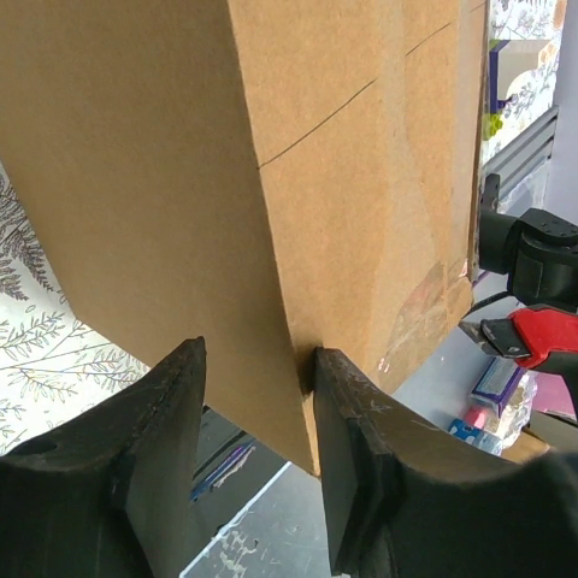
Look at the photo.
**Question:** Which direction in the camera image, left or right, would you advise sending the gripper so it ends up nearer the red-and-black cutter?
**Answer:** right

**Question:** Dragging the red-and-black cutter to the left in the image: away from the centre or toward the centre?
**Answer:** toward the centre

